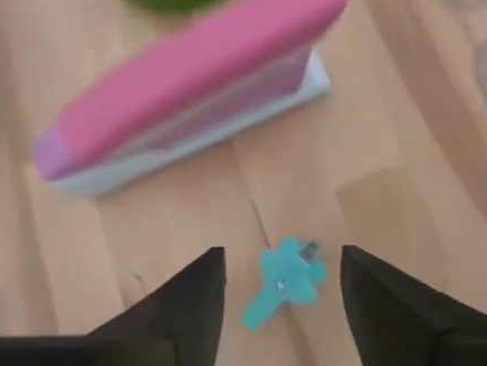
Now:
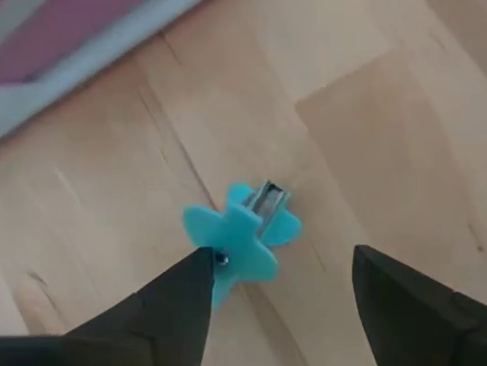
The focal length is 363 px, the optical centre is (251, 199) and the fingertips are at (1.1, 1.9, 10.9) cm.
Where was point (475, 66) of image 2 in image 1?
[459, 180]
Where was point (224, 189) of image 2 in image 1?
[280, 241]
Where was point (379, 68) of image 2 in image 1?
[392, 173]
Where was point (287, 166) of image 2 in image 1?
[325, 231]
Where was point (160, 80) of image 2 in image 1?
[245, 158]
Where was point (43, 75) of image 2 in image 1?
[175, 145]
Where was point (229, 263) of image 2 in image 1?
[286, 291]
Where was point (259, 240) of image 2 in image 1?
[307, 279]
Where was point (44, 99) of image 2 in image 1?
[173, 158]
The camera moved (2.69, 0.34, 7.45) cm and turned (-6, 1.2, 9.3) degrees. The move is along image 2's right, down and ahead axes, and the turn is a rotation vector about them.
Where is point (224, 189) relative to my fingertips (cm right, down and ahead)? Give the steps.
In image 1: (280, 241)
Lens distortion: small
Corrected for the turn = (280, 241) rotated by (6, -1.2, -9.3) degrees = (276, 198)
Disparity in x = 276 − 224 = 52 px
Pixels from centre = 276 − 251 = 25 px
Depth = (focal length × move right − pixels from centre × move ahead) ÷ disparity = (363 × 2.69 − 25 × 7.45) ÷ 52 = (976.47 − 186.25) ÷ 52 = 790.22 ÷ 52 = 15.2 cm
Right of the camera = (x − centre x) × depth ÷ focal length = (224 − 251) × 15.2 ÷ 363 = -1.1 cm
Down from the camera = (y − centre y) × depth ÷ focal length = (189 − 199) × 15.2 ÷ 363 = -0.4 cm
From the fingertips = (right, down, depth) − fingertips = (-1.1, -0.4, 15.2) − (1.1, 1.9, 10.9) = (-2.2, -2.3, 4.3) cm
Between the fingers? no
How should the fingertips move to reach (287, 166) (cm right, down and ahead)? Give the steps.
In image 1: (325, 231)
Lens distortion: small
Corrected for the turn = (325, 231) rotated by (6, -1.2, -9.3) degrees = (318, 181)
Disparity in x = 318 − 287 = 31 px
Pixels from centre = 318 − 251 = 67 px
Depth = (focal length × move right − pixels from centre × move ahead) ÷ disparity = (363 × 2.69 − 67 × 7.45) ÷ 31 = (976.47 − 499.15) ÷ 31 = 477.32 ÷ 31 = 15.4 cm
Right of the camera = (x − centre x) × depth ÷ focal length = (287 − 251) × 15.4 ÷ 363 = 1.5 cm
Down from the camera = (y − centre y) × depth ÷ focal length = (166 − 199) × 15.4 ÷ 363 = -1.4 cm
From the fingertips = (right, down, depth) − fingertips = (1.5, -1.4, 15.4) − (1.1, 1.9, 10.9) = (0.4, -3.3, 4.5) cm
Between the fingers? no
